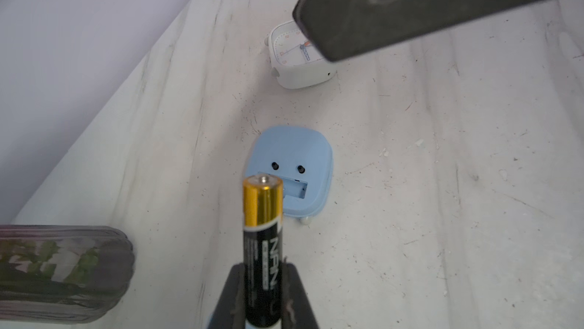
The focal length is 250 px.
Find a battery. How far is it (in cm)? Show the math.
Location: (262, 186)
Edge pixels: (243, 250), (281, 250)
Size in pixels = 281 − 243 = 38 px
True size ≈ 1.3 cm
Depth = focal length × true size ÷ size in pixels = 250 × 1.3 ÷ 38 = 8.6 cm
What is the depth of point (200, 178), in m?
0.350
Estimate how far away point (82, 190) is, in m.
0.419
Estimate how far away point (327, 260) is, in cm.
25.4
